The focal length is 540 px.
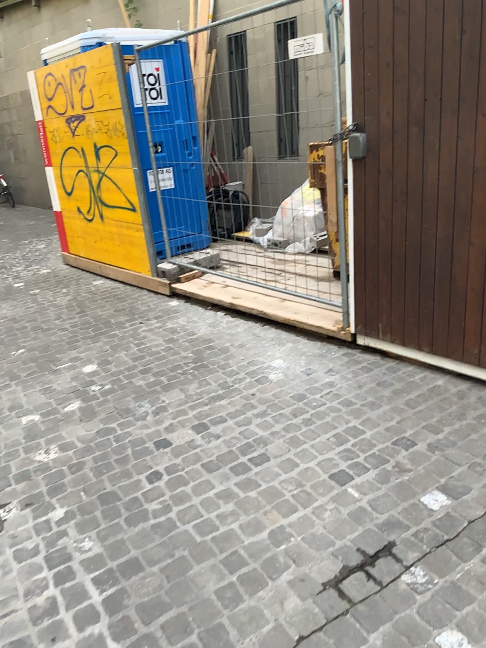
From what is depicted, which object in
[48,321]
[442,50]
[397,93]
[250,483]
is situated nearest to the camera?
[250,483]

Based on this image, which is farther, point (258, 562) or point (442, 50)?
point (442, 50)

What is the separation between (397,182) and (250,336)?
4.98 feet

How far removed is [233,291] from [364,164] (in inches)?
68.7

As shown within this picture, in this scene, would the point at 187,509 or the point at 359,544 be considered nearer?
the point at 359,544

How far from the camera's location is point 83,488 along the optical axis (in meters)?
2.42

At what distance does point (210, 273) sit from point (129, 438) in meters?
2.45

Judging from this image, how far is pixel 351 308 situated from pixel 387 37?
1.54m

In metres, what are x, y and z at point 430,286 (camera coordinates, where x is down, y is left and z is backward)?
(-0.17, -1.03, -2.96)

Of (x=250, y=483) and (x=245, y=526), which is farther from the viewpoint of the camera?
(x=250, y=483)

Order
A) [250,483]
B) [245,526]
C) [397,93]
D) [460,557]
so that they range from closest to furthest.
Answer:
[460,557], [245,526], [250,483], [397,93]

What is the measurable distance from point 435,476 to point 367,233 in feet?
4.83

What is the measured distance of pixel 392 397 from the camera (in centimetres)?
288

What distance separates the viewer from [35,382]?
3523 millimetres

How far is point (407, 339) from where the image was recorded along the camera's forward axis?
319cm

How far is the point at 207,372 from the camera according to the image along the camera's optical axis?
342 centimetres

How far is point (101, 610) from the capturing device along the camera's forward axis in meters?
1.81

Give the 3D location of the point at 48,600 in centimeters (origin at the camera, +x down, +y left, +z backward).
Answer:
(98, 67, -187)

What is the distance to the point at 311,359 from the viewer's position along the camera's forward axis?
11.2ft

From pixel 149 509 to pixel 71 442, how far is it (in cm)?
75

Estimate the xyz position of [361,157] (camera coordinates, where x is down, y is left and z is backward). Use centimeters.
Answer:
(-90, -67, -302)

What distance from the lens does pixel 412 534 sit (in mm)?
1983

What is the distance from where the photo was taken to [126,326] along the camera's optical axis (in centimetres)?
433
